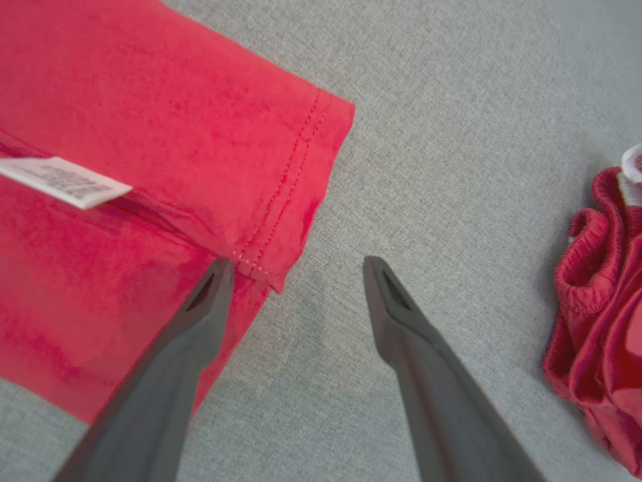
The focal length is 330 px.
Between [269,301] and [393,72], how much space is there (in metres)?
0.125

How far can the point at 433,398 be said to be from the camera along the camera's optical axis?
68 millimetres

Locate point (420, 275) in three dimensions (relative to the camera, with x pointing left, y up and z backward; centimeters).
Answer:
(-4.9, -1.7, -16.9)

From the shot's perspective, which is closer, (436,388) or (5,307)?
(436,388)

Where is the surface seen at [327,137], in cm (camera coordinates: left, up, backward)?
(-0.2, 4.0, -12.6)

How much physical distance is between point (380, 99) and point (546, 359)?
17.1 cm

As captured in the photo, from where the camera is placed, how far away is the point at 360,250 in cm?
15.6

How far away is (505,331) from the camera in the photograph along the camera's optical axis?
19.2cm

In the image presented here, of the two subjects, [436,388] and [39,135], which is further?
[39,135]

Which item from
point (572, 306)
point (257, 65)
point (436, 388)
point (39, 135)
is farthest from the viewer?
point (572, 306)

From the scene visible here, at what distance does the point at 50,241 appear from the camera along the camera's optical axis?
102mm

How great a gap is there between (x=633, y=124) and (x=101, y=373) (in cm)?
37.1

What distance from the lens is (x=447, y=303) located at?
0.176 metres

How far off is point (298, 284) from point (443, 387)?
0.277ft

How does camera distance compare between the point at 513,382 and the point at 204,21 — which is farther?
the point at 513,382

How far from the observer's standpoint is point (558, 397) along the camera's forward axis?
0.211 m

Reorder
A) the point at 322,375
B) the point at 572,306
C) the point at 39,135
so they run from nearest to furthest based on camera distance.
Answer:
the point at 39,135 < the point at 322,375 < the point at 572,306

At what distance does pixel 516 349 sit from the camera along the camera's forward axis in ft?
0.641

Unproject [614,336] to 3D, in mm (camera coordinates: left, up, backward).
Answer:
(-145, -47, -174)

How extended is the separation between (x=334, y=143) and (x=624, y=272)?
169mm

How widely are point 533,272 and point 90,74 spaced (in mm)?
234

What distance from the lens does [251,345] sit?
0.139 metres

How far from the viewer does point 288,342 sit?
0.145m
